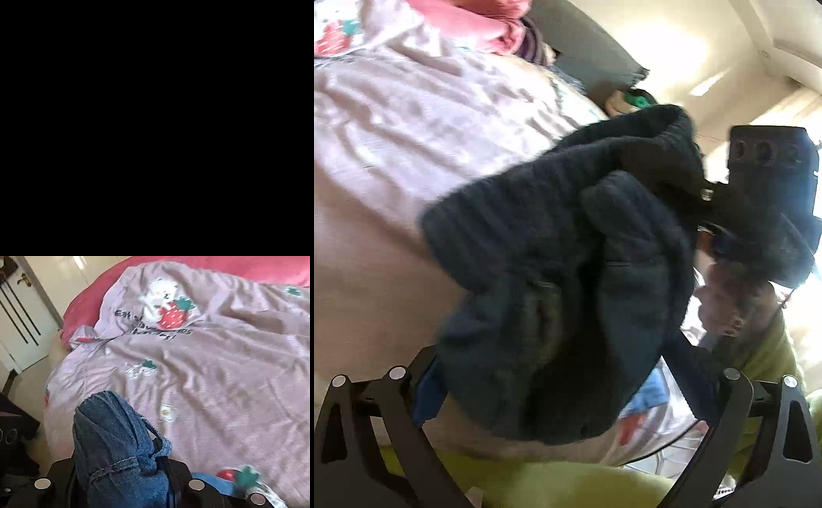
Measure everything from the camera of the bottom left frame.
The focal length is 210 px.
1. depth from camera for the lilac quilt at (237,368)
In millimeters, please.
Around 311 millimeters.
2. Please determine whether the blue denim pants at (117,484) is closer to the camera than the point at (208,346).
Yes.
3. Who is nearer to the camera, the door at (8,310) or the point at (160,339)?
The point at (160,339).
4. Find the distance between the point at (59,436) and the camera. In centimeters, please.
Around 35.1 centimeters.
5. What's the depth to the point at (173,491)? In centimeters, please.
Around 7.8 centimeters.
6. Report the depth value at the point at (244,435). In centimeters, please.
Around 22.6 centimeters.
